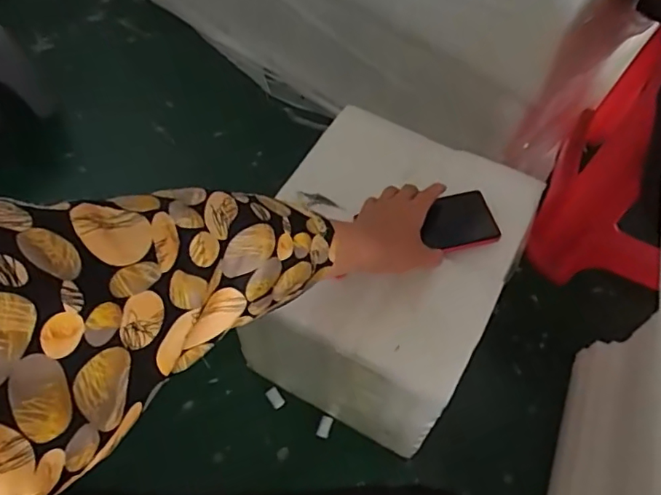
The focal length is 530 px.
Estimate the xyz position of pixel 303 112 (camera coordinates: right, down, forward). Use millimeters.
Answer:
(-60, -306, 1205)

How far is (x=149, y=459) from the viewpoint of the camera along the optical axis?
822 millimetres

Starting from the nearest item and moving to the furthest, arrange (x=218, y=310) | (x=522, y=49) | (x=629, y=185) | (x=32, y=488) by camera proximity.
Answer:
(x=32, y=488) < (x=218, y=310) < (x=629, y=185) < (x=522, y=49)

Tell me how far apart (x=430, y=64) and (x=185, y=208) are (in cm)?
89.8

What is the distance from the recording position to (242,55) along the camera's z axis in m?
1.32

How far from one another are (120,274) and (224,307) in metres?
0.12

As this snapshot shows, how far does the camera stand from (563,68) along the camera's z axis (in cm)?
80.8

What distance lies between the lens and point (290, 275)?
430 mm

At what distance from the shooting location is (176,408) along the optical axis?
854 millimetres

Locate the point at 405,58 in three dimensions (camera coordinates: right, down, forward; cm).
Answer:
(15.8, -39.7, 111.8)

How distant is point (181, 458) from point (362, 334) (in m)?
0.42

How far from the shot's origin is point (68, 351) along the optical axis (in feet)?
0.76

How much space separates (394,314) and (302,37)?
33.57 inches

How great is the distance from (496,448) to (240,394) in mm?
414

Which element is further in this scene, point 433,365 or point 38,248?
point 433,365

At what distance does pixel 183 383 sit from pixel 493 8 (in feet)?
2.87

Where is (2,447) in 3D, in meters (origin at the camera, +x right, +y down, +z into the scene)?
(-0.116, 0.071, 0.188)

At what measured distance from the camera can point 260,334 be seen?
0.77m

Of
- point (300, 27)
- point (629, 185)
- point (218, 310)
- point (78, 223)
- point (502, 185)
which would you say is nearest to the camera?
point (78, 223)

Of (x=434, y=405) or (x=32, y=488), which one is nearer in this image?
(x=32, y=488)

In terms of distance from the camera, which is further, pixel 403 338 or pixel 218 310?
pixel 403 338

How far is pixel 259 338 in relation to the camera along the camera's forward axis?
78.1cm

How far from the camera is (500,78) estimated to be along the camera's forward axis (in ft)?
3.61
